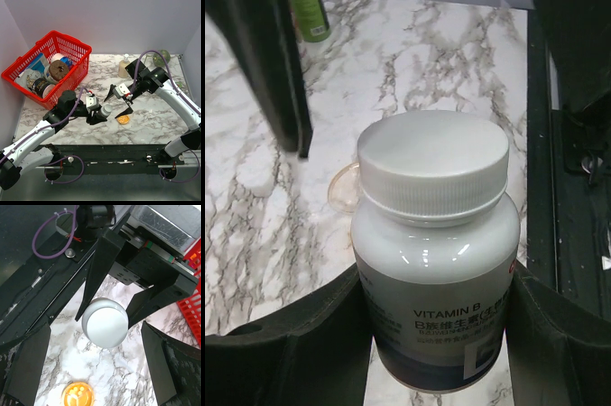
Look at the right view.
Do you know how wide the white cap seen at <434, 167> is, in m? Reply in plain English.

For the white cap seen at <434, 167>, the width is 0.035 meters.

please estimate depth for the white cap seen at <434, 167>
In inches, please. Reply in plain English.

The range from the camera to the white cap seen at <434, 167> is 3.1 inches.

